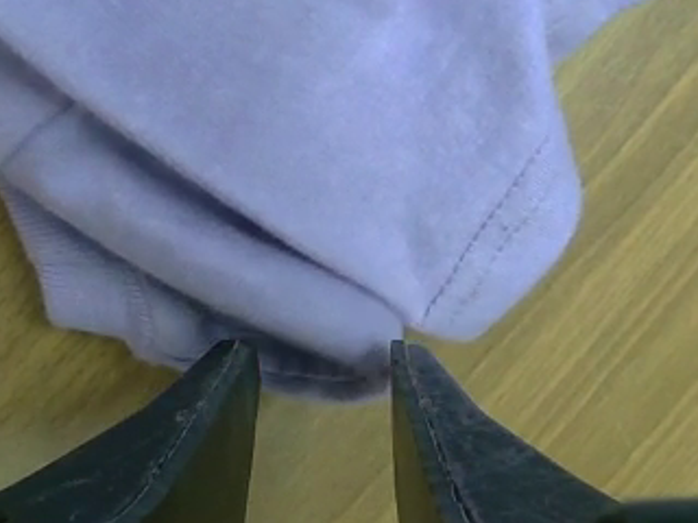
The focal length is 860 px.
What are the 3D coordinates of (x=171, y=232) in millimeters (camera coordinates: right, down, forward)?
(-29, -5, 140)

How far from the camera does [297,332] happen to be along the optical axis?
0.15 metres

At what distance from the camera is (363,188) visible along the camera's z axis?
0.15 m

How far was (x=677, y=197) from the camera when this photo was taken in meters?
0.20

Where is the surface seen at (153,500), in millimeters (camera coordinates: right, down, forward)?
(-18, 22, 79)

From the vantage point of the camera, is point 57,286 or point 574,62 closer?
point 57,286

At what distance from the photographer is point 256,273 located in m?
0.14

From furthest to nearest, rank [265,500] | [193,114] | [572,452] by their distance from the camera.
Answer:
[572,452] > [265,500] > [193,114]

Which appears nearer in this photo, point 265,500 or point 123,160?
point 123,160

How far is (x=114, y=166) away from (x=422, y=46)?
5.6 cm

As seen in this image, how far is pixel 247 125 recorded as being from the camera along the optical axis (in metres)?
0.14

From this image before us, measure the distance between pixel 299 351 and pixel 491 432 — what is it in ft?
0.22

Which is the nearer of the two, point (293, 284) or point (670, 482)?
point (293, 284)

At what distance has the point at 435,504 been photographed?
79 mm

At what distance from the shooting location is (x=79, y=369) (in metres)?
0.16

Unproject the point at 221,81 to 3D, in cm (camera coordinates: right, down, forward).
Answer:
(-2.0, -2.9, 13.6)

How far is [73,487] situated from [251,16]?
0.08 m

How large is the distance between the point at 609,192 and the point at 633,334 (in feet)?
0.12

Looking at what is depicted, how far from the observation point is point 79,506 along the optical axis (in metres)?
0.08

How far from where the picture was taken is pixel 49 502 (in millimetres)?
79

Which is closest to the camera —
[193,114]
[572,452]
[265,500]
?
[193,114]

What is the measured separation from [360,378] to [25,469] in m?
0.07

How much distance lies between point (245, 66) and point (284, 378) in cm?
6.1
